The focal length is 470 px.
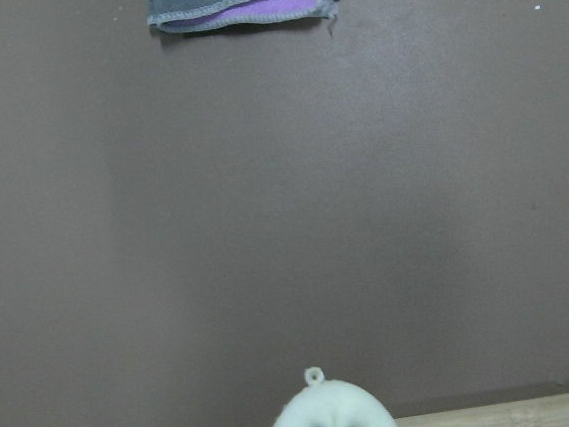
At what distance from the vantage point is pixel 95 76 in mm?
309

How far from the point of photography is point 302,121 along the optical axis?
28.7cm

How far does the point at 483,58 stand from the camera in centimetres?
27.8

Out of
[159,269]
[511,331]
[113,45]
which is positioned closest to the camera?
[511,331]

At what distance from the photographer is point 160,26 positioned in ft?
0.97

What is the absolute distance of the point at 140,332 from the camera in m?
0.28

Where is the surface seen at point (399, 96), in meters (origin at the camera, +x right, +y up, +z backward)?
(0.070, 0.072, -0.282)

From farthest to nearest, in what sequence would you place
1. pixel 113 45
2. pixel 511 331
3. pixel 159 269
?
pixel 113 45 > pixel 159 269 > pixel 511 331

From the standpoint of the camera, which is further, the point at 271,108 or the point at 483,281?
the point at 271,108

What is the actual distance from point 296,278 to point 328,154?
7.7 cm

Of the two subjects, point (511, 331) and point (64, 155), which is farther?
point (64, 155)

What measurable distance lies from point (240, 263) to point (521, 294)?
161 millimetres

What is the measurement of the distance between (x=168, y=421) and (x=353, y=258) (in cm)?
14.2

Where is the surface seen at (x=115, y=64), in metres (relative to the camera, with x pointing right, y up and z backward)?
(-0.112, 0.098, -0.309)

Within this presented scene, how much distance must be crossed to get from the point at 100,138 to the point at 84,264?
8.1 cm

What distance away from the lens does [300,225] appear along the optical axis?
0.28 meters

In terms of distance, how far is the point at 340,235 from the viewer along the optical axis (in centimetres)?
27.5

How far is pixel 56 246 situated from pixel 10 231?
0.03 m

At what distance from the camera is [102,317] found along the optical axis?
286 mm

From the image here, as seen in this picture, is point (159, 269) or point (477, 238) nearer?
point (477, 238)

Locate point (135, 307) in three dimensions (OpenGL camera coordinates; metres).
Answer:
(-0.090, -0.057, -0.284)

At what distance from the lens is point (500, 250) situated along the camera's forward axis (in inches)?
10.31
